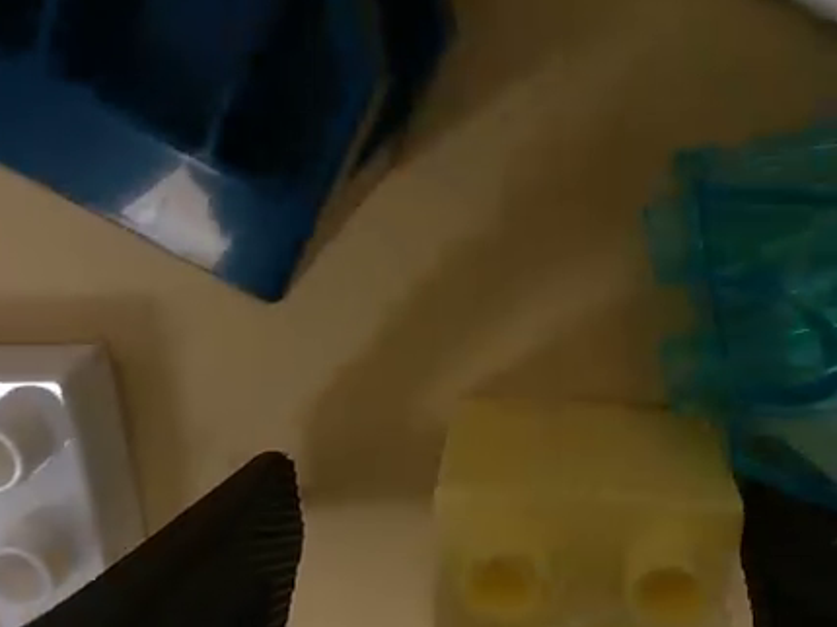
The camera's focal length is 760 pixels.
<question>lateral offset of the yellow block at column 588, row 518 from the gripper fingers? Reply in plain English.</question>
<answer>0.007m to the right, roughly.</answer>
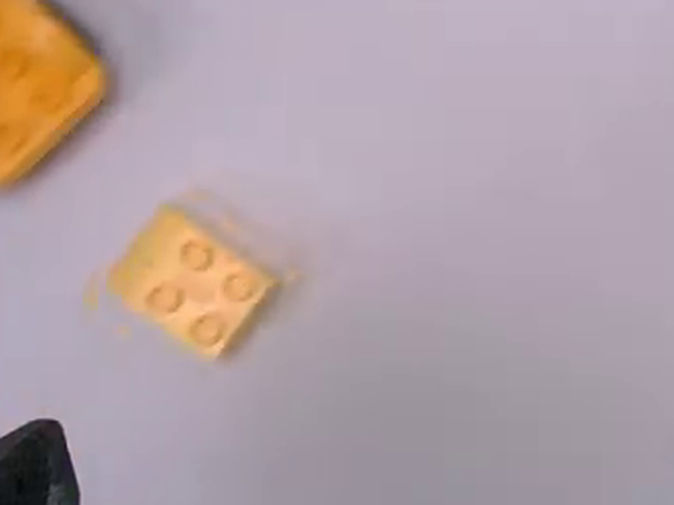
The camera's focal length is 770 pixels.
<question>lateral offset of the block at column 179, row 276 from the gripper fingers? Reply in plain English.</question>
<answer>0.082m to the left, roughly.</answer>
